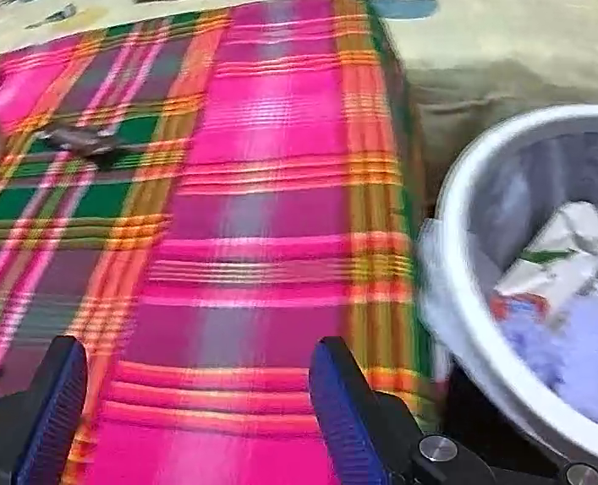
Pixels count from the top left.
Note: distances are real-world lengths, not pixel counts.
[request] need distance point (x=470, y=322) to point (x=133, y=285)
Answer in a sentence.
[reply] The Euclidean distance from point (x=470, y=322) to point (x=133, y=285) measures 15.9 centimeters.
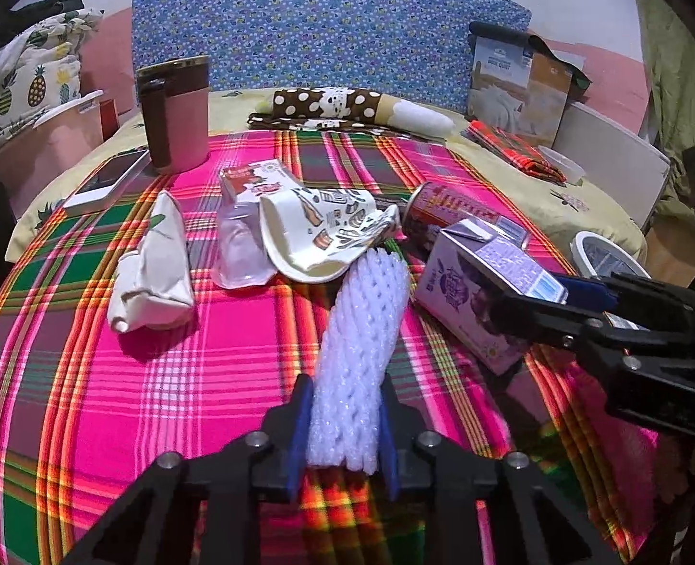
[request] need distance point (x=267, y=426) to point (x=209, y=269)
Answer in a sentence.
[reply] The Euclidean distance from point (x=267, y=426) to point (x=209, y=269) measures 12.5 centimeters.
